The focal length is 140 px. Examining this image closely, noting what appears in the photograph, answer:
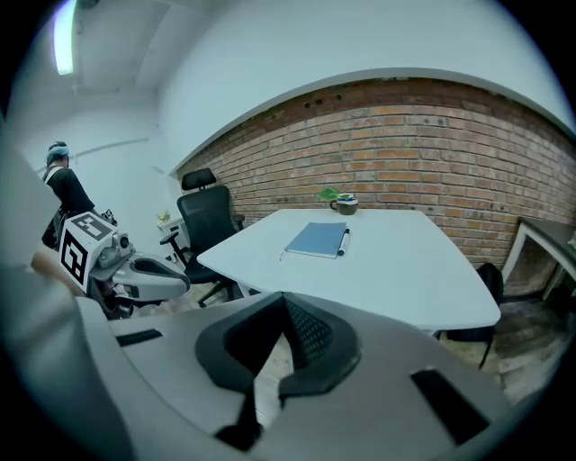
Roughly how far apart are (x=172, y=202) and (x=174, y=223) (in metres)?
0.944

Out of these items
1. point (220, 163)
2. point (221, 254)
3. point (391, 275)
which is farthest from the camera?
point (220, 163)

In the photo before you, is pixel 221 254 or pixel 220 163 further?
pixel 220 163

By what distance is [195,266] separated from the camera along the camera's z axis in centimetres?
91.0

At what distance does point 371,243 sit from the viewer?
0.353 m

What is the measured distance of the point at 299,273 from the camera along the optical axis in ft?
0.994

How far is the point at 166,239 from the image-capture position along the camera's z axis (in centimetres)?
78.8

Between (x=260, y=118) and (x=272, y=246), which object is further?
(x=260, y=118)

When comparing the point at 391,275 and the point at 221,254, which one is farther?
the point at 221,254

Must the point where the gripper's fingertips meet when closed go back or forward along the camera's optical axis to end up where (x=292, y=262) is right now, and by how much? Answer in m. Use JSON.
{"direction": "forward", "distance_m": 0.239}

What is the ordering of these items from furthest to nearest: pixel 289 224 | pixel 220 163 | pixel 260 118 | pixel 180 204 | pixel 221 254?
pixel 220 163, pixel 180 204, pixel 260 118, pixel 289 224, pixel 221 254

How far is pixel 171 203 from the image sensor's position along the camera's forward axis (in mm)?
1910

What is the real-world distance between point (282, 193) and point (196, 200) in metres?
0.843

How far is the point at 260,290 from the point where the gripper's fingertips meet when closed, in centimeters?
19.9

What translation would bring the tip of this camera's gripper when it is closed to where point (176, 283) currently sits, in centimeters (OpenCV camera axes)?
(-13.9, 2.3, 4.0)

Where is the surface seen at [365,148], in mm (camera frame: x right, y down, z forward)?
(434, -422, 613)

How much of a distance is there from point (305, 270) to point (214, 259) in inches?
11.76

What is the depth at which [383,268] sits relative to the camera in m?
0.254

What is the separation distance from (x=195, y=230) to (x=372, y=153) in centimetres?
147.6

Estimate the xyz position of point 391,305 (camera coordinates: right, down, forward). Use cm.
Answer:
(17.7, 13.3, 17.5)

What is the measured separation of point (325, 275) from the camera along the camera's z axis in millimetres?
279

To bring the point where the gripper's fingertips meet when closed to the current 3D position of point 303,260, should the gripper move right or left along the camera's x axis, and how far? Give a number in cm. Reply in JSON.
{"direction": "right", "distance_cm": 5.5}

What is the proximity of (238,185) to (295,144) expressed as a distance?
0.650 meters

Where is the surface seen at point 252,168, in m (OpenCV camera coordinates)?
(-0.269, -0.472, 1.052)

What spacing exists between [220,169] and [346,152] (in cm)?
117.9

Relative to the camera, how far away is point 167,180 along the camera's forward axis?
182.1 centimetres

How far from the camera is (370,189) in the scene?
0.682 meters
